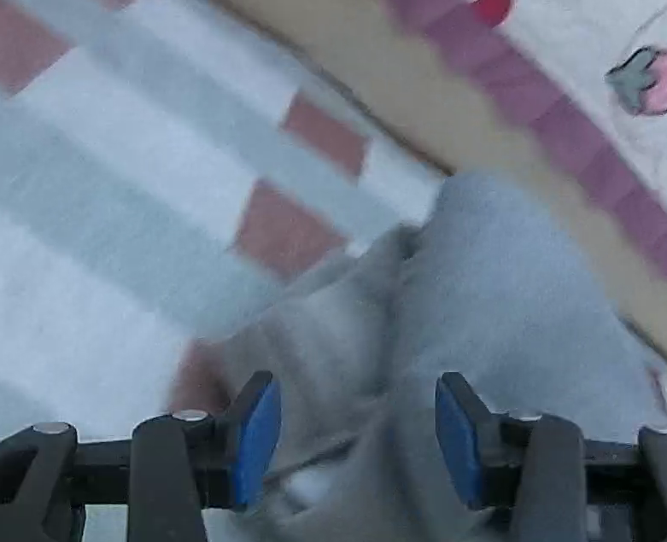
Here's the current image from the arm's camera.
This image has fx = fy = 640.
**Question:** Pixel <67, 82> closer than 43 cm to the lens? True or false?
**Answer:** True.

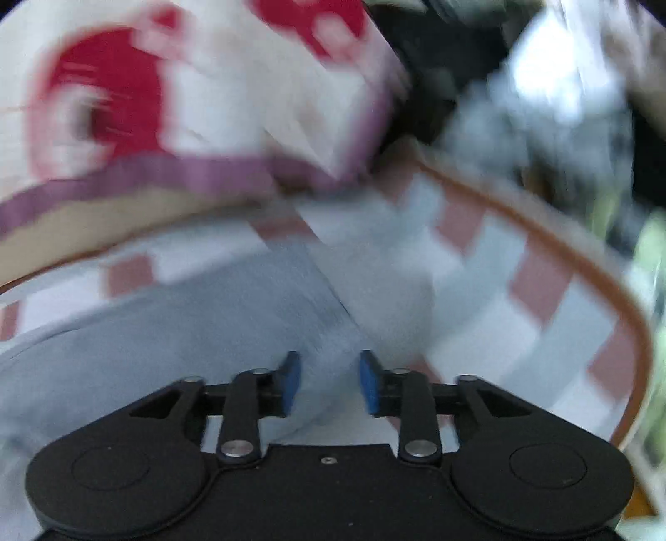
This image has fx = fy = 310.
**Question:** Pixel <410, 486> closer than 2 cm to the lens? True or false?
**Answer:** False.

